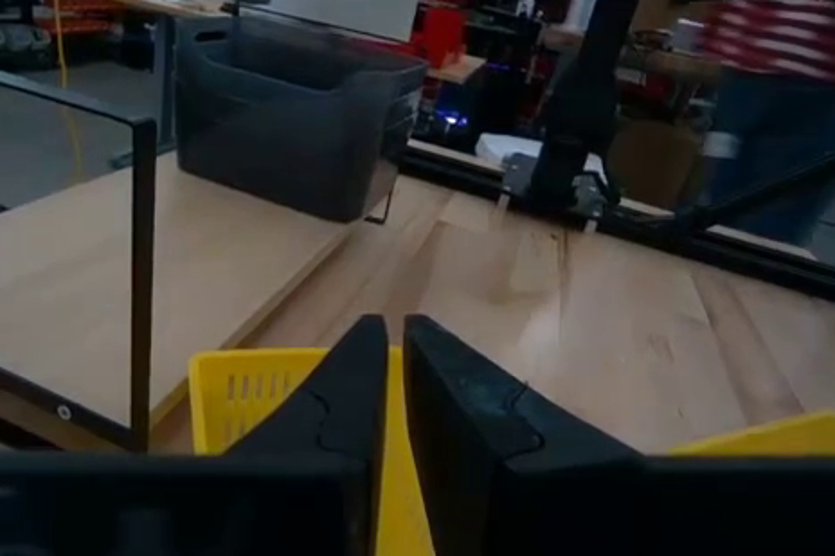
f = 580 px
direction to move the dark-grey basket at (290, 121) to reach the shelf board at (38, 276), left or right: left
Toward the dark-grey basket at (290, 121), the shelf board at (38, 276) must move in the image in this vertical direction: up.
